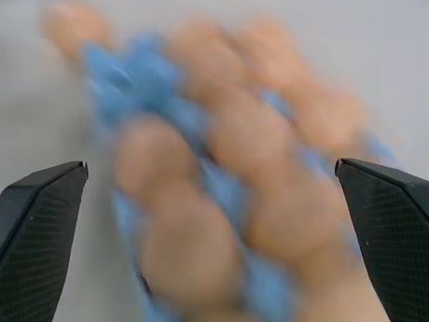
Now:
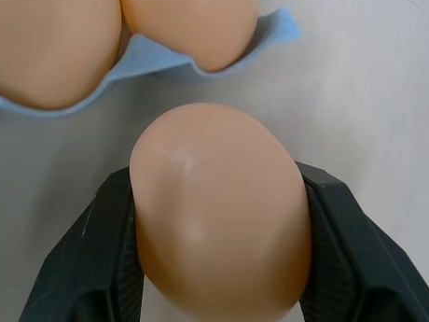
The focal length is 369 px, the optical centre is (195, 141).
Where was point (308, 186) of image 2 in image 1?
on the gripper
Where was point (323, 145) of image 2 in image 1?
out of view
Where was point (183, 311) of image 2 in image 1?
out of view
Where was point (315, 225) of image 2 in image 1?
on the gripper
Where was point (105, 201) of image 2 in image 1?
on the gripper
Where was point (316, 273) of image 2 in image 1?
on the gripper
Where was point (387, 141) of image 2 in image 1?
out of view
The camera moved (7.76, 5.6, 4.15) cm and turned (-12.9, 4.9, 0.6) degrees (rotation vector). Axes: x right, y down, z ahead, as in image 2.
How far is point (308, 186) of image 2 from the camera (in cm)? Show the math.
Same point in image 1: it moves with the camera, so can't triangulate
Depth ≈ 7.8 cm
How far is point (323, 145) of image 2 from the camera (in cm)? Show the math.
Same point in image 1: out of view, so can't triangulate
Depth ≈ 12.6 cm
